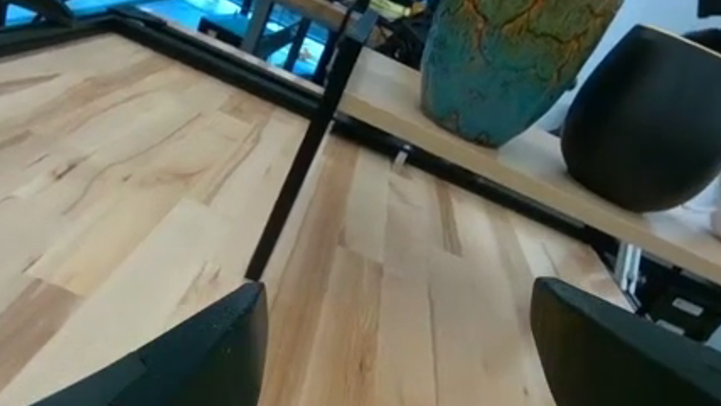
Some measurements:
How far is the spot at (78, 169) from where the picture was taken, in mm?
roughly 410 millimetres

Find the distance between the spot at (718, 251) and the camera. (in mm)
roughly 398 millimetres

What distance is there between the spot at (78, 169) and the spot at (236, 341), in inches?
roughly 15.1 inches

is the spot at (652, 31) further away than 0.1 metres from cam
yes

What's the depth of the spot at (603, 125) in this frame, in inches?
roughly 14.4 inches

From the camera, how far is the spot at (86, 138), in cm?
roughly 45.3 centimetres

